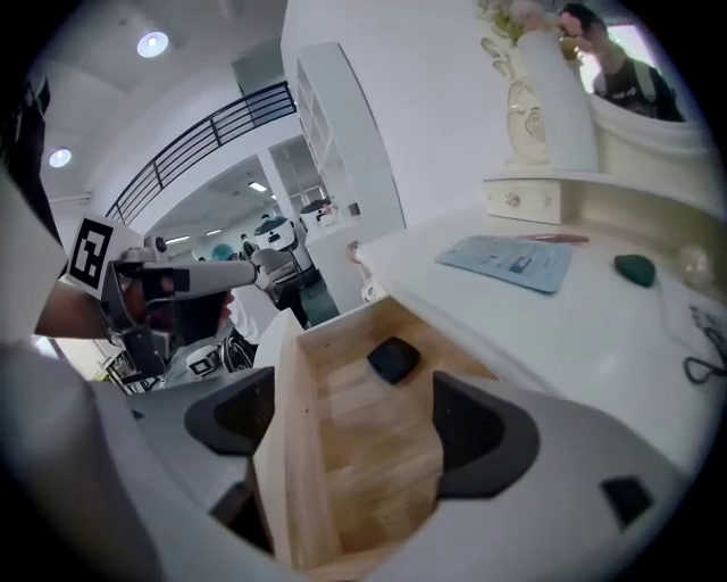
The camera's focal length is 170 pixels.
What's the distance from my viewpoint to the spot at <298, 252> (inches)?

Roughly 93.5in.

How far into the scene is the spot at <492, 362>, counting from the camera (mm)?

Its depth is about 94mm.

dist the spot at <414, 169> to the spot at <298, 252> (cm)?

My estimate is 202.5cm.

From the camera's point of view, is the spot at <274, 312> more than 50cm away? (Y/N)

Y

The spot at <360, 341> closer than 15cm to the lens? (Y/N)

N

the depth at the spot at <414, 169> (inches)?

26.1in or so.

